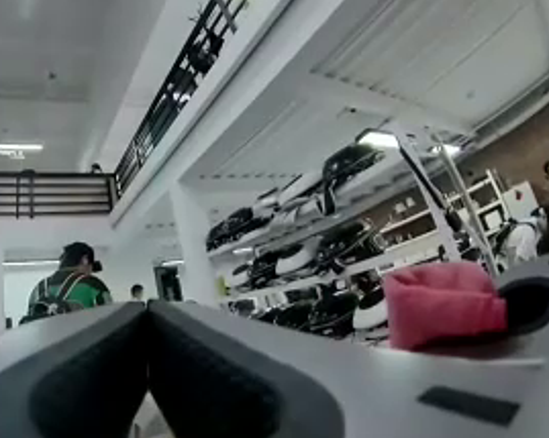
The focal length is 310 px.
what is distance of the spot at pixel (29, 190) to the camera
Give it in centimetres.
363.7 centimetres or so.
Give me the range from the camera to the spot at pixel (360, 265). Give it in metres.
Around 1.760 metres.
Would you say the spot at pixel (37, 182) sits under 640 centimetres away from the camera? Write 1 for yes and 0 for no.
1
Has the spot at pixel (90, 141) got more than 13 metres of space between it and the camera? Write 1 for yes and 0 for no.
0
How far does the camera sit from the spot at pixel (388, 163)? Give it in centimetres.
Looks like 164.4 centimetres.
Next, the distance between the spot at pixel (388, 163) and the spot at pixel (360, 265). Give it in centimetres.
roughly 53.9 centimetres
